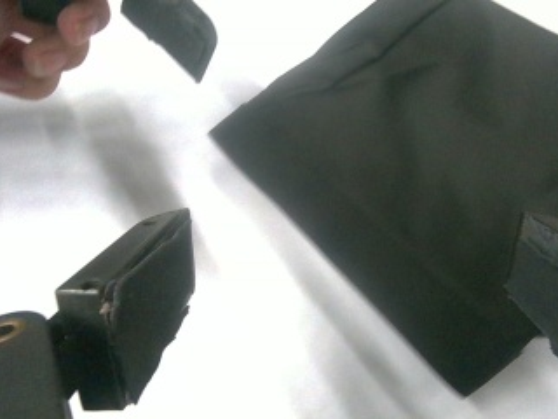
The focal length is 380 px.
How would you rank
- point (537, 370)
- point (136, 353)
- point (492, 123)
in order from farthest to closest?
point (492, 123) → point (537, 370) → point (136, 353)

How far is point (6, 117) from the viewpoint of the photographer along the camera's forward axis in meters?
0.287

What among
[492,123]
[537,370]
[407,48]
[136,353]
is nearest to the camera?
[136,353]

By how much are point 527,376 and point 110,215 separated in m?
0.209

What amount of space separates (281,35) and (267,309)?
20.4 centimetres

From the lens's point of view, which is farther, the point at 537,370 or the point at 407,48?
the point at 407,48

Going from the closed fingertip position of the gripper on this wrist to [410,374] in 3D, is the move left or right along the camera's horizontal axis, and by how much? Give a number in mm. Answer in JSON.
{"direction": "right", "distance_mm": 31}

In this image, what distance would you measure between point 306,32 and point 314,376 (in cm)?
23.3

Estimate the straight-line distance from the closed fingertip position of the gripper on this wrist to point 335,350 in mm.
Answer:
64

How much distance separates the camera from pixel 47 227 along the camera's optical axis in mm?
221

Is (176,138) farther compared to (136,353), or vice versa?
(176,138)

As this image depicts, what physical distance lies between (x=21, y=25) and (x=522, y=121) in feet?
0.798

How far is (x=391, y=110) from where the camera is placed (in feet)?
0.647

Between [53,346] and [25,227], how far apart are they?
0.647 ft

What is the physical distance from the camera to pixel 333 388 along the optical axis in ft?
0.471

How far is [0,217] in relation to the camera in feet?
0.765

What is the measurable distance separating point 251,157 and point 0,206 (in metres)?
0.155

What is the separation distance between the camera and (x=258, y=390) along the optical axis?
15.0cm

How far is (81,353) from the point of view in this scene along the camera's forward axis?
6.5cm

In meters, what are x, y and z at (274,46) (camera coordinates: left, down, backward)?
(0.003, -0.117, -0.272)

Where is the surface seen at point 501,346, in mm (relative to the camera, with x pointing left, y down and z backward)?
(-77, 47, -125)

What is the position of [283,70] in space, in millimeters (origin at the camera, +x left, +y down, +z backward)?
(-3, -93, -254)

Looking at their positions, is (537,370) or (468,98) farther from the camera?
(468,98)

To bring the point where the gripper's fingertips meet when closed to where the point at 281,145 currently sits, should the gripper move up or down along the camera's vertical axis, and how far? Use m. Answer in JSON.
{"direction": "up", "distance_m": 0.041}

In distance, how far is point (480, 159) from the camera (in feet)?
0.568

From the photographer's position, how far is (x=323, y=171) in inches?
7.49

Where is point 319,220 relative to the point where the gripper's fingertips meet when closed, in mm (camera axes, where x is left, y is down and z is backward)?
(-1, -1, -65)
